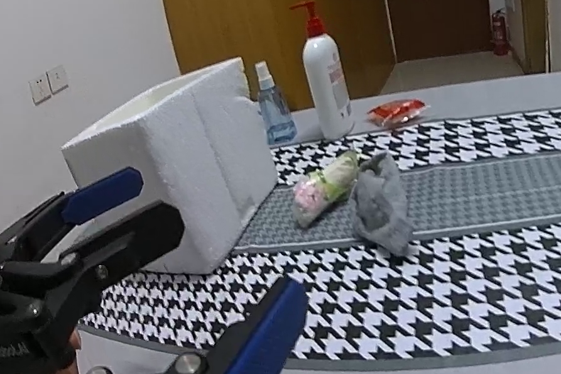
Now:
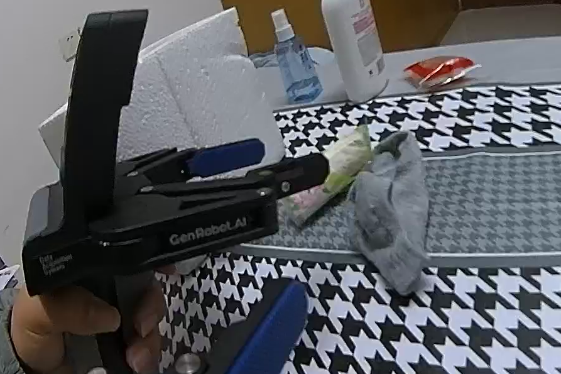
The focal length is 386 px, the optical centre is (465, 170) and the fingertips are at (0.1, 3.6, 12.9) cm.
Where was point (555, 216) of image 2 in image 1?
[498, 201]
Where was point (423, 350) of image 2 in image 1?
[419, 289]
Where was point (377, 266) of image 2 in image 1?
[377, 242]
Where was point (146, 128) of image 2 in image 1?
[184, 147]
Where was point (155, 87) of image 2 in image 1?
[190, 114]
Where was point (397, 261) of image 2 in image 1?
[394, 231]
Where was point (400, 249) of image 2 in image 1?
[396, 223]
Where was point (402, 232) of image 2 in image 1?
[395, 213]
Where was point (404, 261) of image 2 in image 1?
[398, 231]
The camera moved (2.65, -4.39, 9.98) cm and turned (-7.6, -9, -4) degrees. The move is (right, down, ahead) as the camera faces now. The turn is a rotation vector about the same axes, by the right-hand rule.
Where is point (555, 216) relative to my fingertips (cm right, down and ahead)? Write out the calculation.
Same point in image 1: (498, 201)
Lens distortion: small
Without the rotation = (498, 201) rotated by (7.6, 9, 4) degrees = (560, 154)
Disparity in y = 154 - 216 = -62 px
Pixels from centre = 154 - 170 = -16 px
Depth = (focal length * move down - pixels from centre * move ahead) / disparity = (386 * (-4.39) - (-16) * 9.98) / (-62) = (-1694.54 - (-159.68)) / (-62) = -1534.86 / (-62) = 24.8 cm
Right of the camera = (x - centre x) * depth / focal length = (555 - 465) * 24.8 / 386 = 5.8 cm
Down from the camera = (y - centre y) * depth / focal length = (216 - 170) * 24.8 / 386 = 3.0 cm
Offset = (right, down, depth) - fingertips = (5.8, 3.0, 24.8) - (0.1, 3.6, 12.9) = (5.7, -0.6, 11.9) cm
If I closed now, would that point be between the fingertips? no
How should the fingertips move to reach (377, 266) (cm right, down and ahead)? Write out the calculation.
Same point in image 1: (377, 242)
Lens distortion: small
Without the rotation = (377, 242) rotated by (7.6, 9, 4) degrees = (437, 185)
Disparity in y = 185 - 266 = -81 px
Pixels from centre = 185 - 170 = 15 px
Depth = (focal length * move down - pixels from centre * move ahead) / disparity = (386 * (-4.39) - 15 * 9.98) / (-81) = (-1694.54 - 149.7) / (-81) = -1844.24 / (-81) = 22.8 cm
Right of the camera ~ -5.4 cm
Down from the camera ~ 5.9 cm
Offset = (right, down, depth) - fingertips = (-5.4, 5.9, 22.8) - (0.1, 3.6, 12.9) = (-5.5, 2.3, 9.9) cm
If I closed now, would that point be between the fingertips? no
